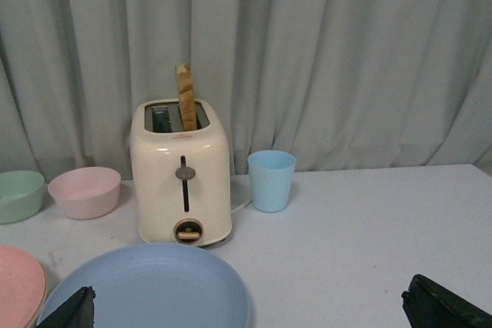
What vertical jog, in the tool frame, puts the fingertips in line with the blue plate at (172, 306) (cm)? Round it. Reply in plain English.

Should be 26 centimetres down.

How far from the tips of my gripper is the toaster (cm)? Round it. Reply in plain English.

About 38 centimetres from the toaster.

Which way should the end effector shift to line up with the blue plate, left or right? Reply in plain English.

Should be left.

